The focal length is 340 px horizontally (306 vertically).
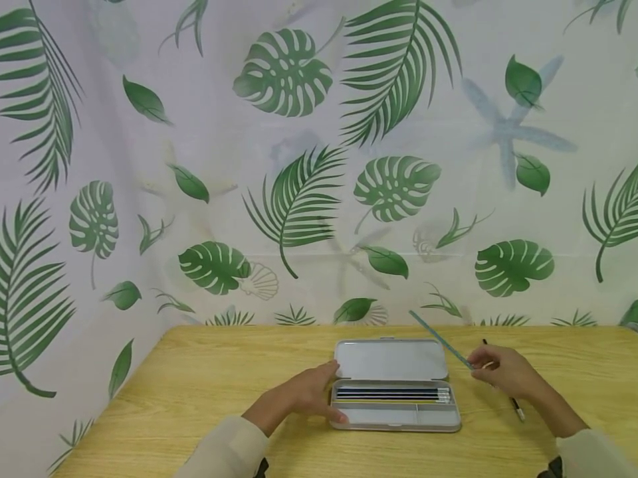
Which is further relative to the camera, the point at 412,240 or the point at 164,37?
the point at 412,240

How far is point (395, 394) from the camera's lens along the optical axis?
22.52 inches

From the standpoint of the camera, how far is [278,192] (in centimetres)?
62.1

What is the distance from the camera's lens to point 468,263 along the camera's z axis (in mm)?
647

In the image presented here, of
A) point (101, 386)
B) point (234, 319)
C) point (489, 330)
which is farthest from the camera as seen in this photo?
point (234, 319)

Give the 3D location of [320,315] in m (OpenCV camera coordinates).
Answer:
(0.003, 0.187, 0.762)

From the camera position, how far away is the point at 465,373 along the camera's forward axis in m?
0.58

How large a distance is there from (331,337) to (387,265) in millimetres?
212

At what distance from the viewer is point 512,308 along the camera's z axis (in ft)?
2.26

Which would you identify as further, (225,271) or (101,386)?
(225,271)

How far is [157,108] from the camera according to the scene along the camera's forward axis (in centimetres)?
56.8

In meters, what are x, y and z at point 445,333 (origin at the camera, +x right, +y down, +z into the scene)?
(0.267, 0.221, 0.714)

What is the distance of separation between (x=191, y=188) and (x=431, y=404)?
575 mm

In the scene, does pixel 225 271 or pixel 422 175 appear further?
pixel 225 271

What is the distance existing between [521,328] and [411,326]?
225 millimetres

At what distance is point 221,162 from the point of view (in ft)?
1.99

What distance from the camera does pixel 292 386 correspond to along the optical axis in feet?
1.63

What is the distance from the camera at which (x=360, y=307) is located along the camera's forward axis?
0.73 meters

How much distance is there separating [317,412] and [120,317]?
0.39m

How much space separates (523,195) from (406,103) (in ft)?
0.86

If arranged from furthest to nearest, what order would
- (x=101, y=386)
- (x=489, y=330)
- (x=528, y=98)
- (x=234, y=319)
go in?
(x=234, y=319)
(x=489, y=330)
(x=101, y=386)
(x=528, y=98)

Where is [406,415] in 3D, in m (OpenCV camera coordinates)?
(0.137, 0.305, 0.529)

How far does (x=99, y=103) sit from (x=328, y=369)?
600mm
